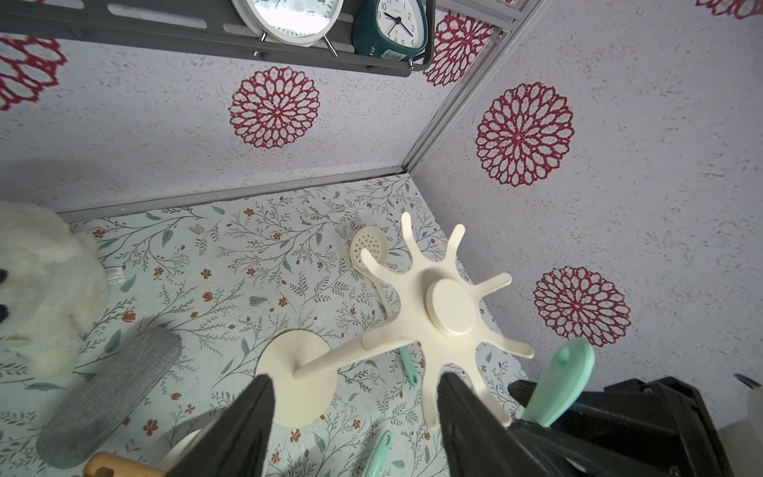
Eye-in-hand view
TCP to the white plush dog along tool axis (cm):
17.8
